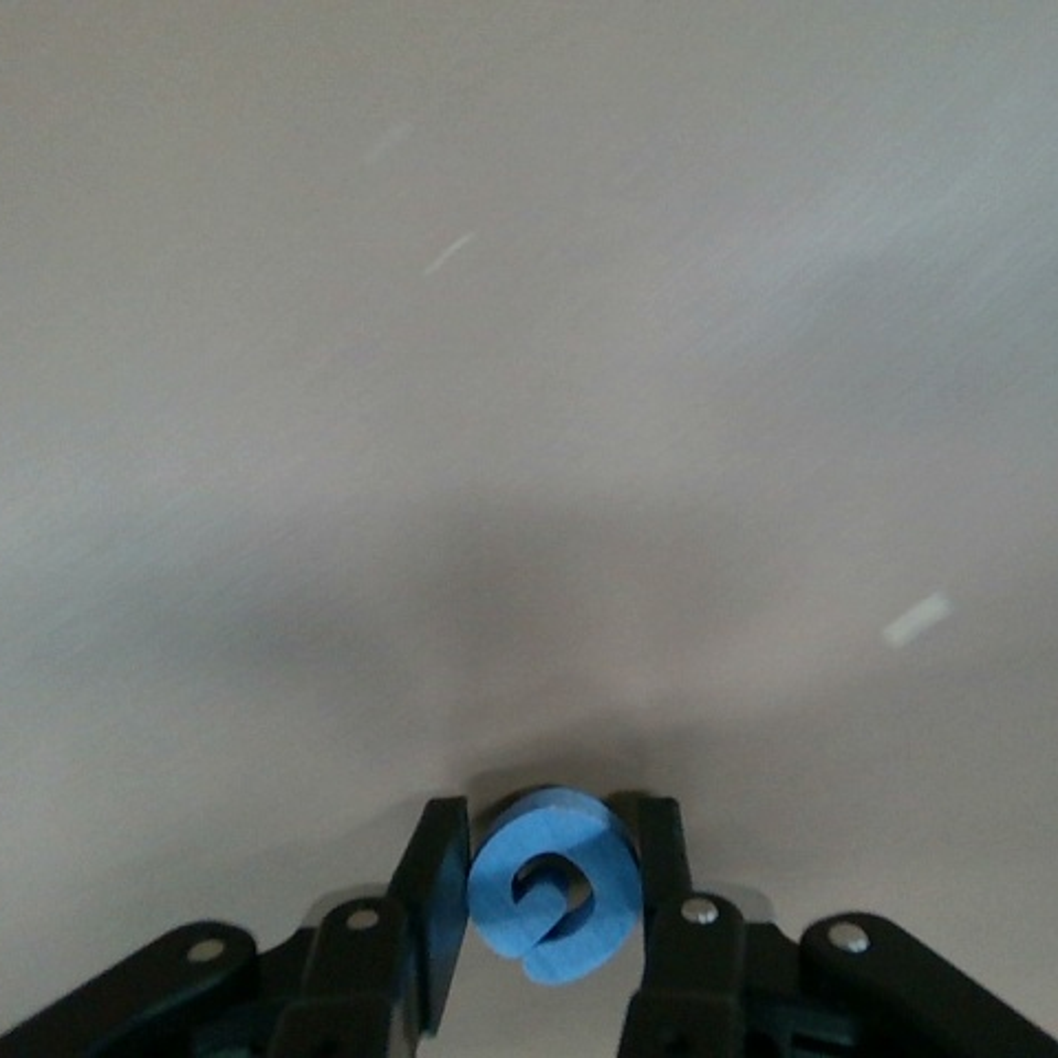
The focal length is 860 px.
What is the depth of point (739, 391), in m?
0.16
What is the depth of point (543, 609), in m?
0.16
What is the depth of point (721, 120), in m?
0.15
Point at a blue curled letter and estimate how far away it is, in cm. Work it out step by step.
Position in the image: (549, 887)
Edge pixels: (503, 956), (610, 810)
Span in the image = sqrt((610 - 503)^2 + (956 - 810)^2) = 181 px
Actual span: about 3.1 cm
Depth = focal length * actual span / span in the image = 860 * 3.1 / 181 = 14.7 cm
